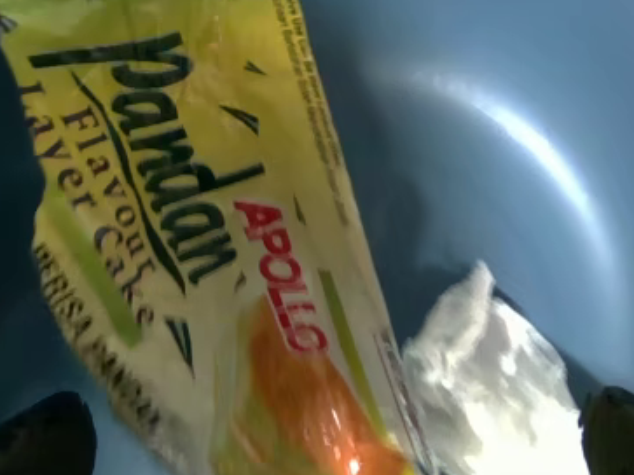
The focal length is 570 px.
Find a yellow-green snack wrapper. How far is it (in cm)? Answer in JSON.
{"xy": [212, 290], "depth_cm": 8.6}
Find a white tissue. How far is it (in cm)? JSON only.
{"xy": [482, 365], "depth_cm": 13.8}
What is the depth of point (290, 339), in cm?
9.2
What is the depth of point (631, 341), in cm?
15.8
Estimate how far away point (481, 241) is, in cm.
15.9
